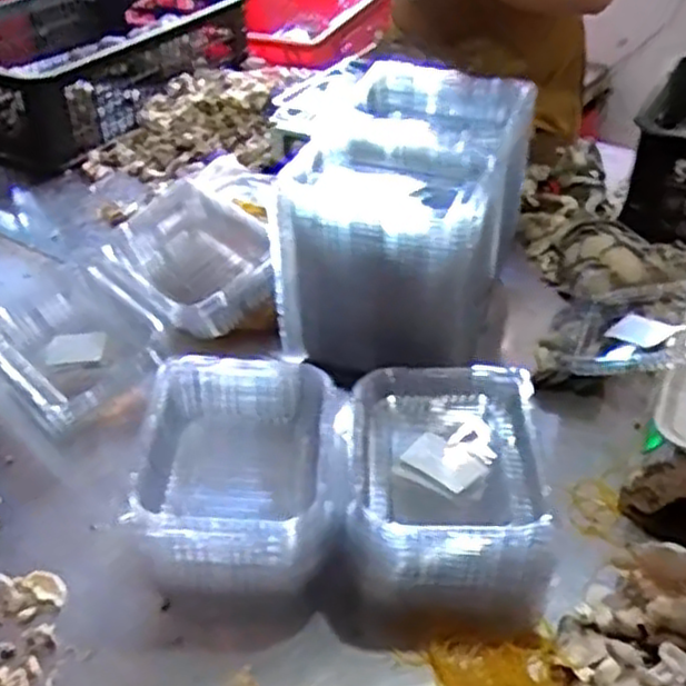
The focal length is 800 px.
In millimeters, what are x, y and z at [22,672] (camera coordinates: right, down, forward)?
(-241, 247, 602)

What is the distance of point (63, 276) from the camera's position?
38.27 inches

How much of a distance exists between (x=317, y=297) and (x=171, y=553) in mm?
330

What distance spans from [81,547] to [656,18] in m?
1.936

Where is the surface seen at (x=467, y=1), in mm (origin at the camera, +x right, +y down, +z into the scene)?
(205, -561, 1308)

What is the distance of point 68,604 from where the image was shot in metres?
0.651

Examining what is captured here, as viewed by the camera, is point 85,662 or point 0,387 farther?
point 0,387

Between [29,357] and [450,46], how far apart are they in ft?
2.950

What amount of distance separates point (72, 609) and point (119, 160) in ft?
2.807

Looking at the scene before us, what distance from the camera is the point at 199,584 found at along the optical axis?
59.2 centimetres

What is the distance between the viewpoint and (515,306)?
3.375 ft

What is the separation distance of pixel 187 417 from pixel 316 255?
0.200 meters

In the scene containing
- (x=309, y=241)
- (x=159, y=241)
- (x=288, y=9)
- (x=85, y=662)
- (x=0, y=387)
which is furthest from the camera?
(x=288, y=9)

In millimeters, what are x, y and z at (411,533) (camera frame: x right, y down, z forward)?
(49, 135, 568)

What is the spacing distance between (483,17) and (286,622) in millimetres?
1061

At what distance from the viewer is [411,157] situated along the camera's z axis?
800 millimetres

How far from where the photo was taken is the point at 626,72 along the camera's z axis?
215.4 centimetres

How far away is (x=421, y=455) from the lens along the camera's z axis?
0.663 meters

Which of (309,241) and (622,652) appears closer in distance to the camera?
(622,652)

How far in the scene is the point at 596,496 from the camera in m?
0.734

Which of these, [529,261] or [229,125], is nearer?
[529,261]

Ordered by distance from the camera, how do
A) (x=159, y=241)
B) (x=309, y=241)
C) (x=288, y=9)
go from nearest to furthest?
(x=309, y=241)
(x=159, y=241)
(x=288, y=9)

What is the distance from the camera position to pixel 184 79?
4.689 ft
